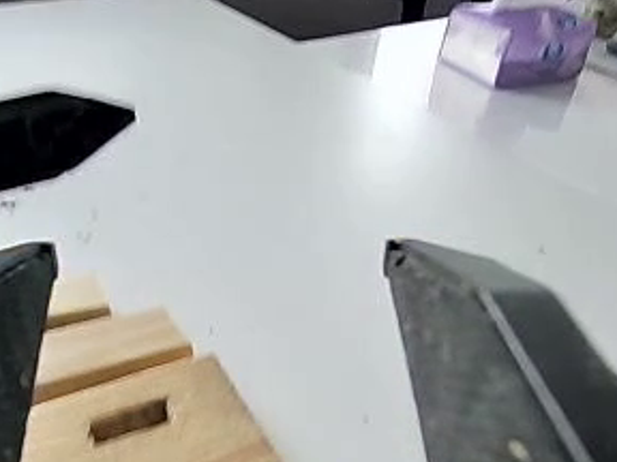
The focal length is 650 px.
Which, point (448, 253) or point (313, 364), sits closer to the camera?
point (448, 253)

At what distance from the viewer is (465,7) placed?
0.73 metres

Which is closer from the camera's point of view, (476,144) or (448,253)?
(448,253)

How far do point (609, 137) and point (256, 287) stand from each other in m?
0.41

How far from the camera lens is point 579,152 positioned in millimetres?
598

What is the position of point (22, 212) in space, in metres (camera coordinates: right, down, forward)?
(-0.195, -0.012, 0.425)

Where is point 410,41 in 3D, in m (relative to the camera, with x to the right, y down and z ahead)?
(0.123, -0.234, 0.815)

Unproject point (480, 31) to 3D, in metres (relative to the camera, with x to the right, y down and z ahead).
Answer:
(0.181, -0.213, 0.712)

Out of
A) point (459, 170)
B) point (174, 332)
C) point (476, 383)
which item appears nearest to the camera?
point (476, 383)

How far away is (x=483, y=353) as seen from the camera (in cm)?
7.5

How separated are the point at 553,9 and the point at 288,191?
1.389ft

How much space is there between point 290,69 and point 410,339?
2.074 ft

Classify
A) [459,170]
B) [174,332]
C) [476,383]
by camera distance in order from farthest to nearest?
[459,170] → [174,332] → [476,383]

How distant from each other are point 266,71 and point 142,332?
43.3 centimetres

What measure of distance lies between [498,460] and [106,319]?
0.28 metres

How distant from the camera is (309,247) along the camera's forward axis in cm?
43.1

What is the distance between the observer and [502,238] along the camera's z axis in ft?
1.52

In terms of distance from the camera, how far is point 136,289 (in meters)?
0.37

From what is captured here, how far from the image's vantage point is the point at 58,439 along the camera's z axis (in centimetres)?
25.7

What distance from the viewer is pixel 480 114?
2.122 ft

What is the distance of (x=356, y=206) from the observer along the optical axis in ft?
1.57

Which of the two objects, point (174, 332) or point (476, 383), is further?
point (174, 332)

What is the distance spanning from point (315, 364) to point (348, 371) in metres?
0.02
